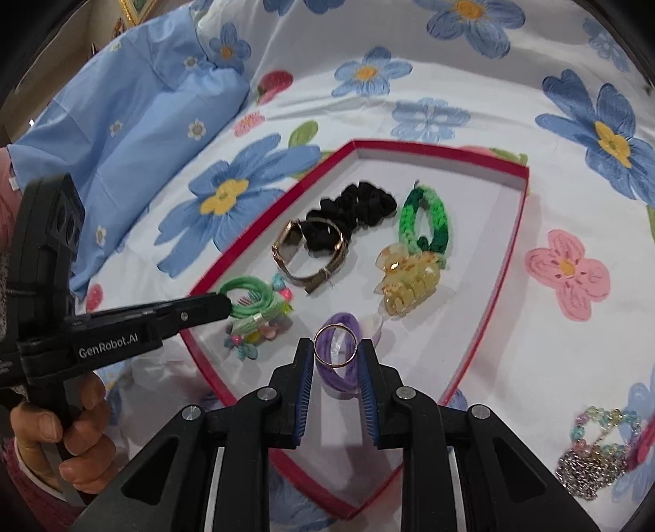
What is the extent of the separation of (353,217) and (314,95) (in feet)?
1.11

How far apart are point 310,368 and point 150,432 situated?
0.460 feet

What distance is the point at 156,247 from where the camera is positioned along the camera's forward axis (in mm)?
324

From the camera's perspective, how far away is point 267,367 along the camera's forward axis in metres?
0.17

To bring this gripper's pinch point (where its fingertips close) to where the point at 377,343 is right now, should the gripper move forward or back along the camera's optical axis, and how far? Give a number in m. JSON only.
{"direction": "forward", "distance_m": 0.023}

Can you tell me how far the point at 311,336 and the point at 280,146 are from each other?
0.32 metres

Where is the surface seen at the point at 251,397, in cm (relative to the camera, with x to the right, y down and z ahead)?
(-2.8, 4.0, 7.6)

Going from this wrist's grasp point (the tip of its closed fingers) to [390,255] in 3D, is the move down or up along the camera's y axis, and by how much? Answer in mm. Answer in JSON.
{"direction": "up", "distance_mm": 53}

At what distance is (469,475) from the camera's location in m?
0.05

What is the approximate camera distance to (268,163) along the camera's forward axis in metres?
0.33

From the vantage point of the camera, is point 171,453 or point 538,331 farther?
point 538,331

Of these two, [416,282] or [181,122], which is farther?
[181,122]

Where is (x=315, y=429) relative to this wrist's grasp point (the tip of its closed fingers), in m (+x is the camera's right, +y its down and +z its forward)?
(-0.012, 0.052, 0.001)

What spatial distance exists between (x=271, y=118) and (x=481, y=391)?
20.79 inches

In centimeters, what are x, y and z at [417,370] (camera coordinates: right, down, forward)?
(4.9, 5.2, 13.4)

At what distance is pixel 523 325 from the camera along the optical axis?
12.4cm

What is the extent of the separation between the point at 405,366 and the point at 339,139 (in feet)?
1.01

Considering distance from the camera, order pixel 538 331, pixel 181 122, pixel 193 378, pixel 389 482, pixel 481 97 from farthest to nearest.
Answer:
pixel 181 122 > pixel 481 97 > pixel 193 378 > pixel 538 331 > pixel 389 482

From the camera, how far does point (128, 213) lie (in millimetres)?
391

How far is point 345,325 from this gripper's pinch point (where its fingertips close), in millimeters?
21

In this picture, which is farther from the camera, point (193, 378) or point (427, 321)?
point (193, 378)

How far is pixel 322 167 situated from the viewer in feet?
0.87

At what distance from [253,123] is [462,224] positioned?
46.1 cm

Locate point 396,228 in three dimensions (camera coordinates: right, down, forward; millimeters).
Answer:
(53, -44, 204)

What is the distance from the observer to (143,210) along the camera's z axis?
1.377 feet

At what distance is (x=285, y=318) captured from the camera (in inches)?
7.34

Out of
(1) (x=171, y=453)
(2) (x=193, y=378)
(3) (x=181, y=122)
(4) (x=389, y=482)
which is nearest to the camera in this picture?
(1) (x=171, y=453)
